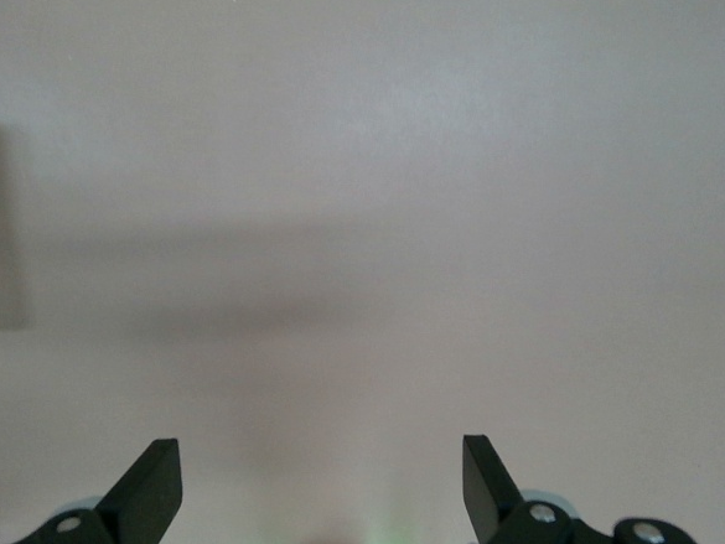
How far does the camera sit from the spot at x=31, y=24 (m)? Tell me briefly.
In this image, the depth of the spot at x=31, y=24 is roughly 0.523 meters.
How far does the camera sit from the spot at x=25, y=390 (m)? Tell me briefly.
In this image, the depth of the spot at x=25, y=390 is roughly 0.628 meters.
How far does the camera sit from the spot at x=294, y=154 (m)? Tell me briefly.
In this image, the depth of the spot at x=294, y=154 is roughly 0.562 meters.
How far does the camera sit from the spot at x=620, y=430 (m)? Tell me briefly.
In this image, the depth of the spot at x=620, y=430 is roughly 0.653 meters.
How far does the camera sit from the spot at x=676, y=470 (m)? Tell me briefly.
In this image, the depth of the spot at x=676, y=470 is roughly 0.669 meters.
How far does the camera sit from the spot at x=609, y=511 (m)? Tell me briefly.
In this image, the depth of the spot at x=609, y=511 is roughly 0.683 meters.
